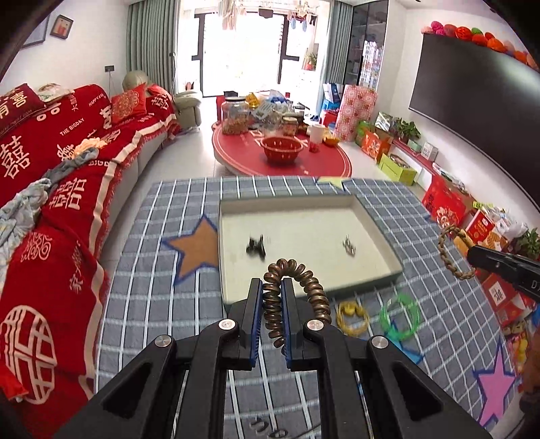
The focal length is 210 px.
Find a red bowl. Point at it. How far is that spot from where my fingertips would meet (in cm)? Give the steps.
Where the fingertips would meet: pixel (272, 285), depth ≈ 13.1 cm
Red bowl: pixel (287, 145), depth ≈ 87.8 cm
Ahead = object depth − fingertip depth = 87.8 − 13.1 = 74.7 cm
Right of the fingertips ≈ 6.9 cm
Down from the fingertips ≈ -41.7 cm
Distance = √(ahead² + right² + down²) = √(74.7² + 6.9² + (-41.7)²) = 85.8 cm
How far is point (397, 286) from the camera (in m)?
0.306
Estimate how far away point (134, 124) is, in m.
1.225
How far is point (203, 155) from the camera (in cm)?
180.1
